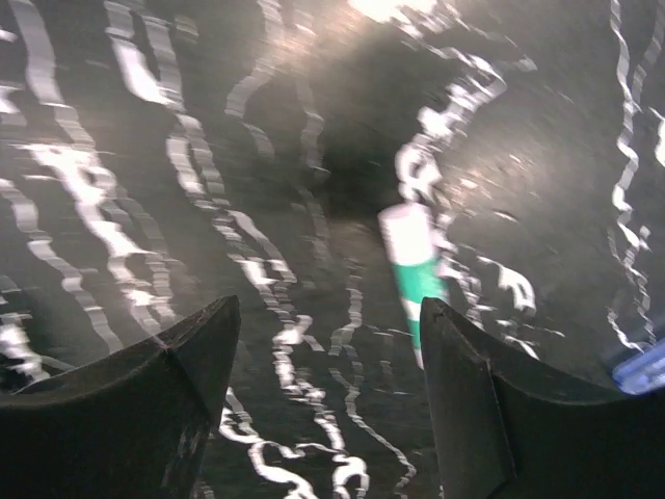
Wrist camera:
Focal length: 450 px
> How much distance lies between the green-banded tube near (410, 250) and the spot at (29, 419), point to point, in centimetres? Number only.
16.5
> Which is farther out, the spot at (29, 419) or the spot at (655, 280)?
spot at (655, 280)
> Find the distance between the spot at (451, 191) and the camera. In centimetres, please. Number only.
20.0
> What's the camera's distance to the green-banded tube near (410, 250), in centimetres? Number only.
20.1
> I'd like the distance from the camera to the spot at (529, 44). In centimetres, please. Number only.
17.5
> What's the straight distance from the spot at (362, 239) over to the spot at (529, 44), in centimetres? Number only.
10.7
